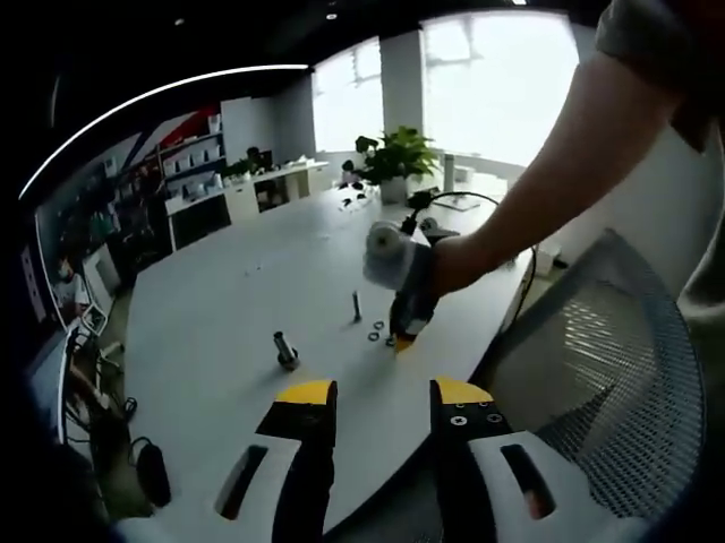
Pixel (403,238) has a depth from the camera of 0.8 ft.
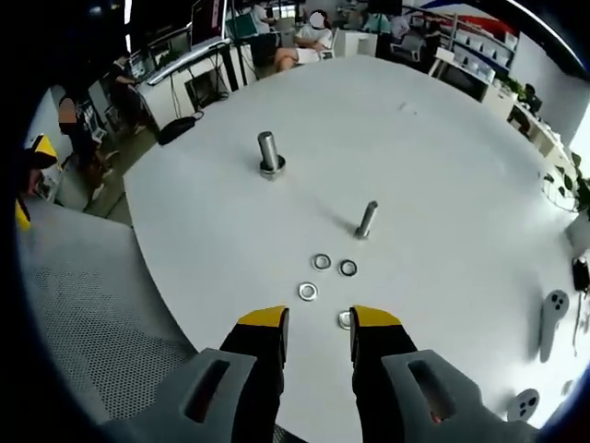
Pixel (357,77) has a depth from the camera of 1.5 ft.
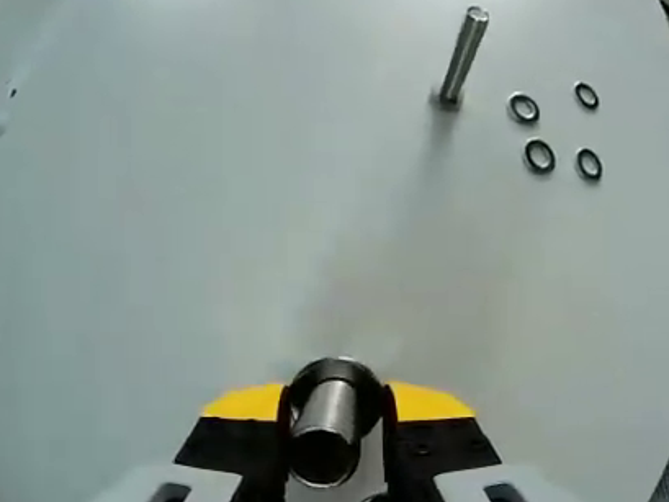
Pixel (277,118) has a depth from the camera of 0.5 ft.
